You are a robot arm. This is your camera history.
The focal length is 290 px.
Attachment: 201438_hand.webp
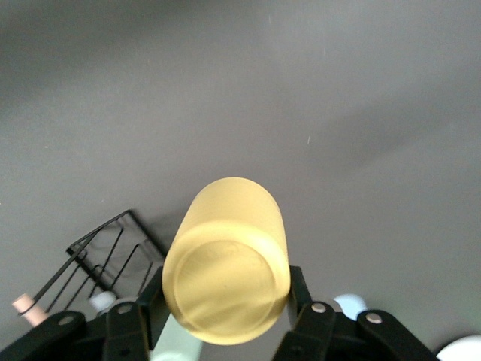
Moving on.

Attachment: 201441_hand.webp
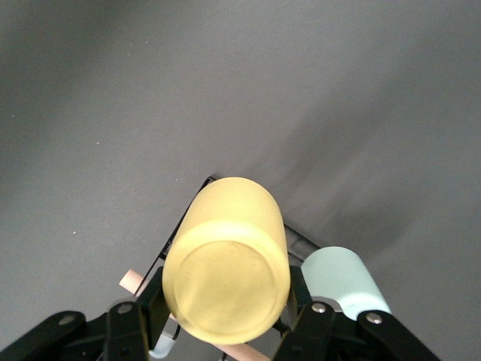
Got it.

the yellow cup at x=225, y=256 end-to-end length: 4 in
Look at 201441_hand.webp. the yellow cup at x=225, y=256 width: 2 in
